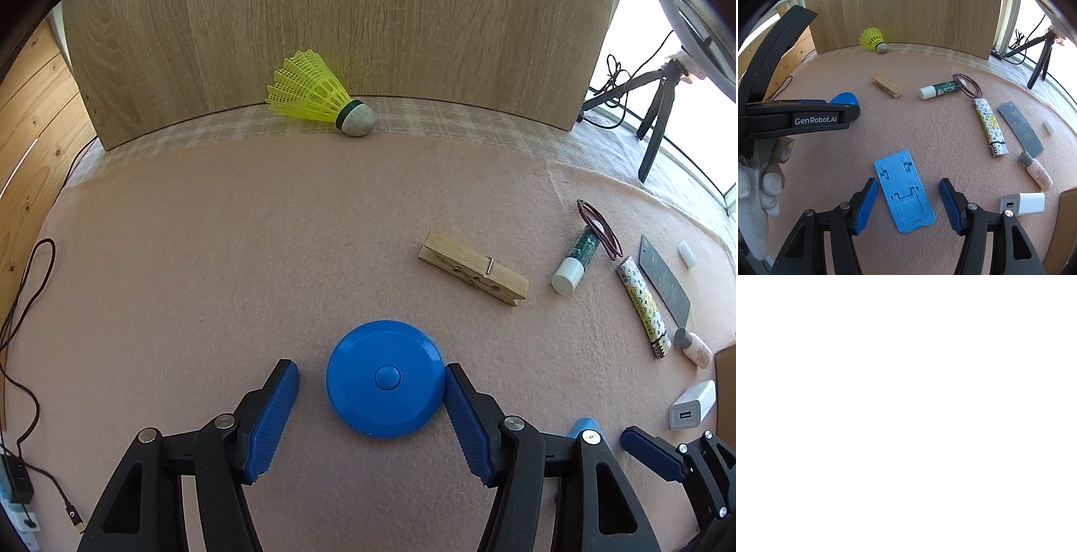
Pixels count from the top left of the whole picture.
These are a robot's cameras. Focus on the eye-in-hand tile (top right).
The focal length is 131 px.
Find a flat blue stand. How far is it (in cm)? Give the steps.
Pixel: (905, 193)
Endpoints: (885, 199), (922, 185)
Apparent size = √((922 - 885)² + (199 - 185)²) = 40 px
Real size ≈ 3.8 cm
Depth = focal length · real size / apparent size = 131 · 3.8 / 40 = 12.4 cm
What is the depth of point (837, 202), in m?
0.12
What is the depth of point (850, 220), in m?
0.07
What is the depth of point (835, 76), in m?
0.21
